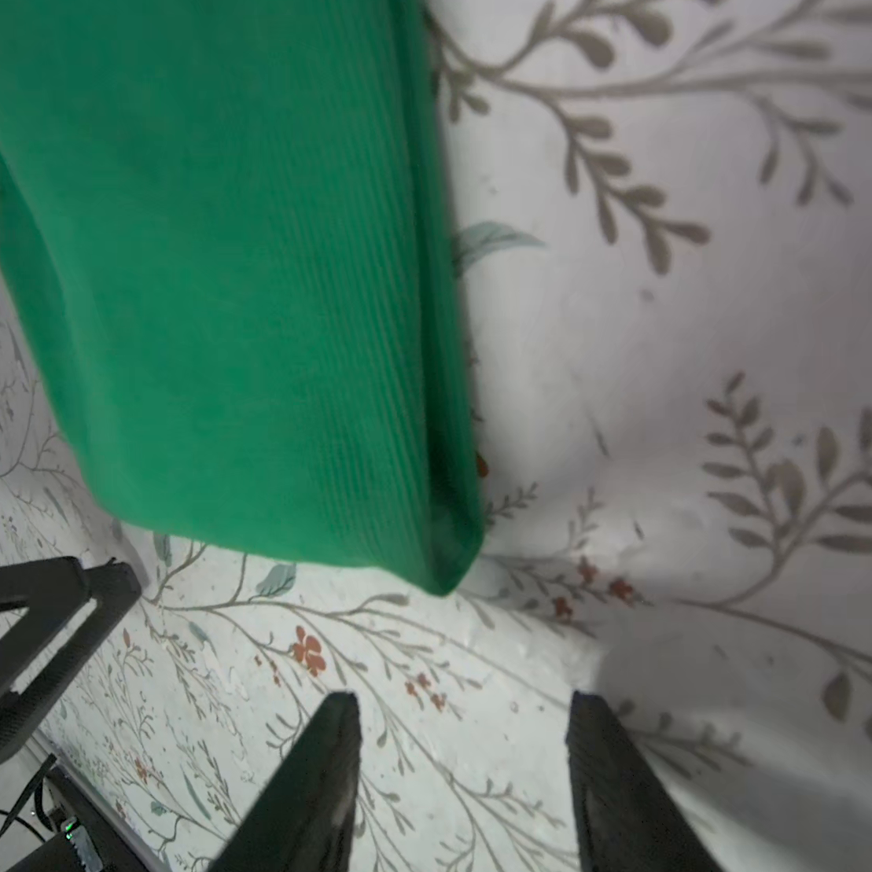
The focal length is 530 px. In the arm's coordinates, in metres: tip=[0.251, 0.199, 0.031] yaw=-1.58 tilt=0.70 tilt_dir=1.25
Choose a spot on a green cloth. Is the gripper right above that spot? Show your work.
Green cloth: pixel (220, 225)
Spot straight below the gripper: (518, 663)
Gap right in the image ≈ -0.056 m
Gap up in the image ≈ 0.080 m
Image right, in the arm's axes = (cos(yaw), sin(yaw)) = (cos(-1.58), sin(-1.58)) = (-0.009, -1.000)
Image up, in the arm's axes = (-sin(yaw), cos(yaw)) = (1.000, -0.009)
Move = gap right * image right + gap up * image up = -0.056 * (-0.009, -1.000) + 0.080 * (1.000, -0.009) = (0.081, 0.055) m
Target = tip + move = (0.251, 0.199) + (0.081, 0.055) = (0.332, 0.254) m
Distance to move = sqrt(0.081^2 + 0.055^2) = 0.098 m
Lined up (within 0.02 m)? 0.098 >= 0.02, so no
